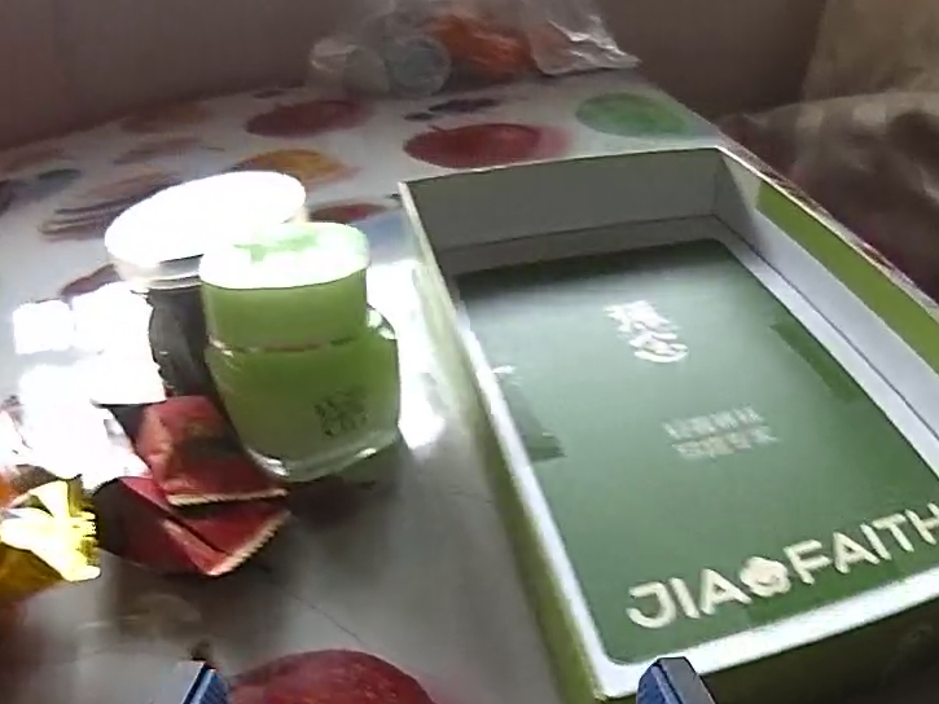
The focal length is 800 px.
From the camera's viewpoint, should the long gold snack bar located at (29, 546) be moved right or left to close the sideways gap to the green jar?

right

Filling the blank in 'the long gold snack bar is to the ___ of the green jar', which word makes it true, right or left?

left

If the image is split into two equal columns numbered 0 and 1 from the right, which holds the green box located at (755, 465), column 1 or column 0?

column 0

